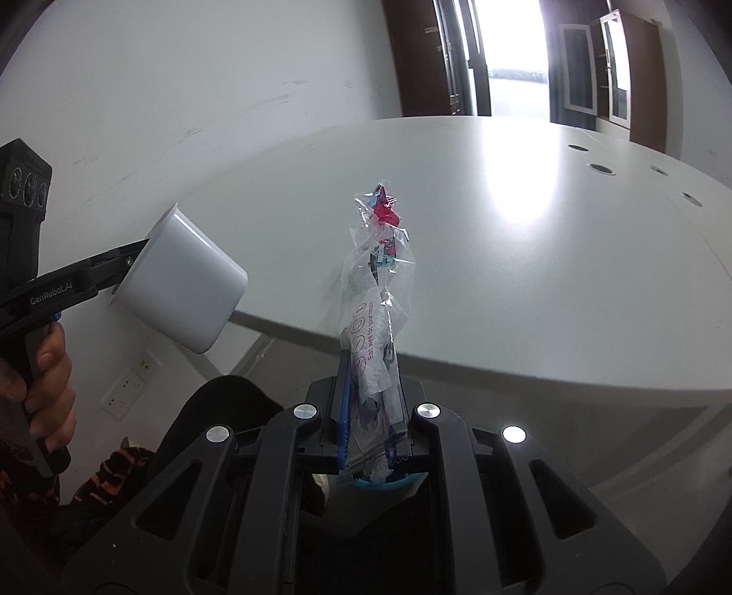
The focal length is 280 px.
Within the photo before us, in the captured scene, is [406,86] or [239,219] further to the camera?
[406,86]

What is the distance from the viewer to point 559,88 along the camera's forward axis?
1807mm

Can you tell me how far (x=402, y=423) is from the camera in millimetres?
77

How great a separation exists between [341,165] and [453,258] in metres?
0.388

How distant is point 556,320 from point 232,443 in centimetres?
19.0

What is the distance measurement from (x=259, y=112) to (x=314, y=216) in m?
0.904

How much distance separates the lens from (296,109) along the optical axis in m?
1.054

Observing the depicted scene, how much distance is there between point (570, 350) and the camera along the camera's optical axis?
5.45 inches

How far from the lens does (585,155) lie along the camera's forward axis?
1.442ft

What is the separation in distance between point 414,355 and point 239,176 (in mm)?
755

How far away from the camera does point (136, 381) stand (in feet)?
2.060

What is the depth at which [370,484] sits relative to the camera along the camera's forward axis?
0.497 metres

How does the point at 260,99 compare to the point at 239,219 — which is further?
the point at 260,99

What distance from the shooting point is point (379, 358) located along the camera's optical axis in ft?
0.326

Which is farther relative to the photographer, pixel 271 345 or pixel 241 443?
pixel 271 345

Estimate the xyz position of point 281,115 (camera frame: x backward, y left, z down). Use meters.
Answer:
(-0.990, 0.361, -0.779)

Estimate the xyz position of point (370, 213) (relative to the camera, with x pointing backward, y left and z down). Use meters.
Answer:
(-0.195, -0.003, -0.060)

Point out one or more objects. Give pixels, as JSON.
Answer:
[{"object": "clamped plastic wrapper", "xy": [377, 293]}]
